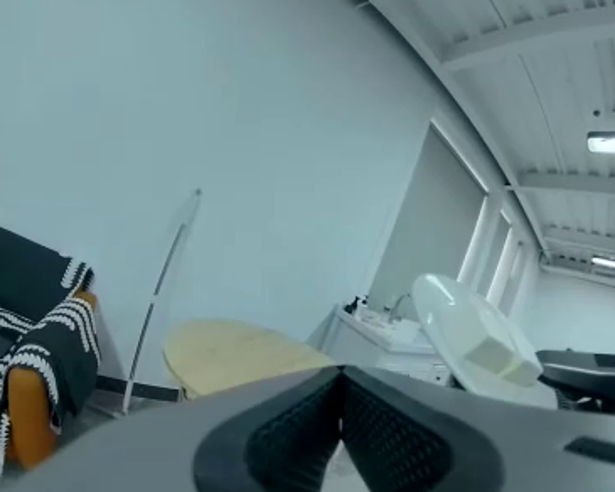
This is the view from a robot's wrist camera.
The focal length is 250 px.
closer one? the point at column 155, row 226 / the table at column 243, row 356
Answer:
The table at column 243, row 356
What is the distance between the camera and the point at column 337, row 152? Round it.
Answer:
145 cm
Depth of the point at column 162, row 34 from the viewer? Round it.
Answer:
92 cm
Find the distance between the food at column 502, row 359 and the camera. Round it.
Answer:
14 cm
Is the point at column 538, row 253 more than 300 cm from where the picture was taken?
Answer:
Yes
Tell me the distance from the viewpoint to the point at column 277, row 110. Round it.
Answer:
125 cm
